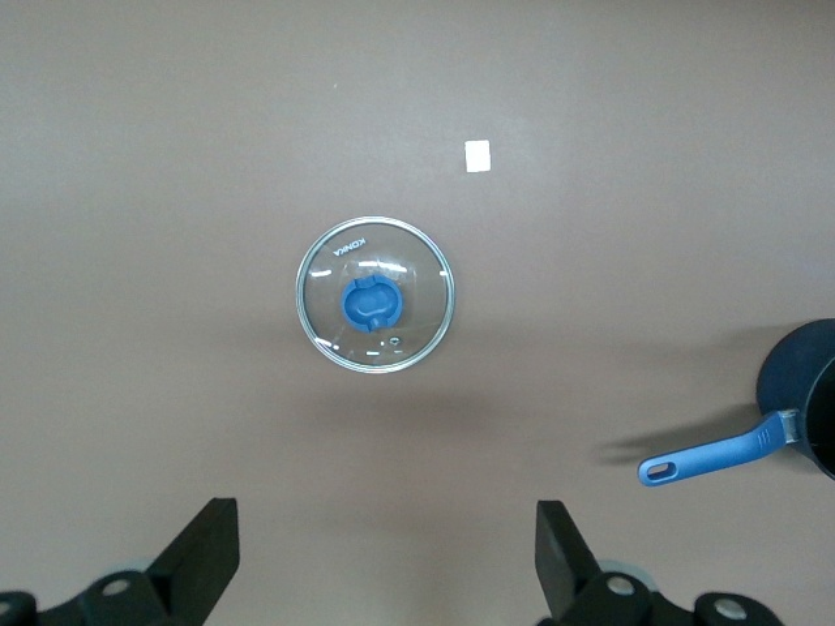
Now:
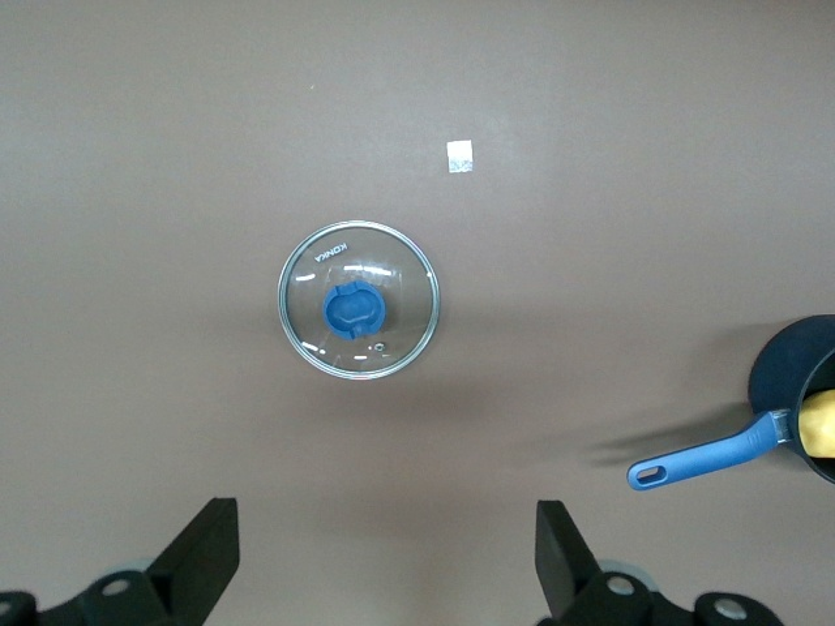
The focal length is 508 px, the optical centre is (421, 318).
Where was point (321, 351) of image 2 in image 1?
[335, 346]
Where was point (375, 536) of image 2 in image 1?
[384, 530]
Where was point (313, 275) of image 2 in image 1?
[330, 270]
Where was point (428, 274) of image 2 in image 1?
[444, 271]
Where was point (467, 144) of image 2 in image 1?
[485, 144]
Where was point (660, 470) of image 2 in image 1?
[670, 466]
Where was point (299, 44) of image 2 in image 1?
[324, 44]
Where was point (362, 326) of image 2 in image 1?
[379, 319]
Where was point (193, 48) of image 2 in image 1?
[221, 46]
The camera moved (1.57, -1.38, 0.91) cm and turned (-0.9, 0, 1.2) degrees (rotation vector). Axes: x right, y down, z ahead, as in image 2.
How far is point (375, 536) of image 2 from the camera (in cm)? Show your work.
In image 1: (384, 530)
Lens distortion: small
With the camera's turn undone = (384, 530) rotated by (0.9, 0, -1.2) degrees = (389, 521)
Disparity in y = 521 - 536 = -15 px
Pixels from centre = 521 - 318 = 203 px
Depth = (focal length * move down - pixels from centre * move ahead) / disparity = (508 * (-1.38) - 203 * 0.91) / (-15) = (-701.04 - 184.73) / (-15) = -885.77 / (-15) = 59.1 cm
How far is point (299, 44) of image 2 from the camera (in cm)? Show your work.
In image 1: (324, 44)
Lens distortion: small
With the camera's turn undone = (324, 44) rotated by (0.9, 0, -1.2) degrees = (317, 36)
Disparity in x = 317 - 299 = 18 px
Pixels from centre = 317 - 421 = -104 px
Depth = (focal length * move right - pixels from centre * move ahead) / disparity = (508 * 1.57 - (-104) * 0.91) / 18 = (797.56 - (-94.64)) / 18 = 892.2 / 18 = 49.6 cm
